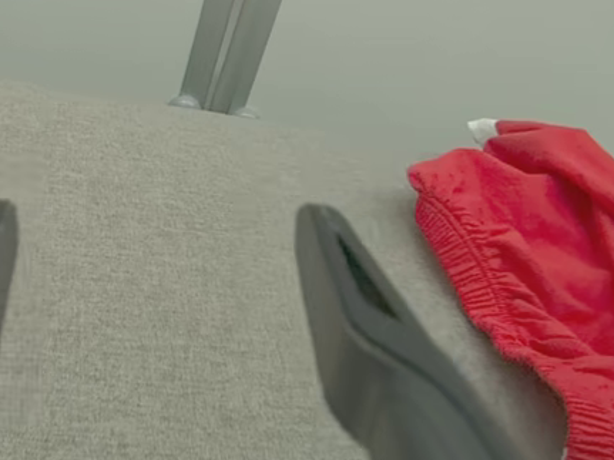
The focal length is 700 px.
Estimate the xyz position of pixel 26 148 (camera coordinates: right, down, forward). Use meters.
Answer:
(-0.139, -0.041, 0.329)

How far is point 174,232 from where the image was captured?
1.030ft

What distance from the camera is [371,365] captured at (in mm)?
84

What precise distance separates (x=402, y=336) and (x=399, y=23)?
738 millimetres

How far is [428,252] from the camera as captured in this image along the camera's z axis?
14.85 inches

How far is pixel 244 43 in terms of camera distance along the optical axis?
74.2 centimetres

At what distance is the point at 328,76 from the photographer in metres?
0.80

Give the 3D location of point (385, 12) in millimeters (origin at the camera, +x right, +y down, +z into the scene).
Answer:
(81, -232, 767)

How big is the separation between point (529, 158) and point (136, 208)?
0.716 feet

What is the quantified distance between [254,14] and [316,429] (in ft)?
1.84

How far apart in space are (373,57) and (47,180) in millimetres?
547

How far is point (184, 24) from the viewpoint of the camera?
2.345 feet

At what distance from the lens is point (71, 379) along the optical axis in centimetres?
22.7

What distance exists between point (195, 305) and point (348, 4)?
548 mm

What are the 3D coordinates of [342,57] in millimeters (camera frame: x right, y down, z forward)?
(37, -190, 784)

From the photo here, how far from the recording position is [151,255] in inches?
11.56

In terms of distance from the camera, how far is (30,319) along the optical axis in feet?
0.79
